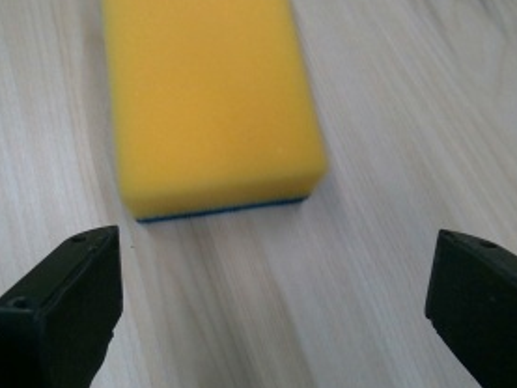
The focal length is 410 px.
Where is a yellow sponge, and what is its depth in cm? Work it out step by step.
Location: (219, 142)
Endpoints: (113, 108), (308, 89)
Apparent size = sqrt((308 - 113)**2 + (108 - 89)**2) = 196 px
True size ~ 6.8 cm
Depth = focal length * true size / apparent size = 410 * 6.8 / 196 = 14.2 cm
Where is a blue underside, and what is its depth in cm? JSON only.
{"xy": [293, 200], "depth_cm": 16.1}
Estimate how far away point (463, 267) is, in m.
0.082
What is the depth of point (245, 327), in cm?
15.7
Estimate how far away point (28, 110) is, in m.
0.171
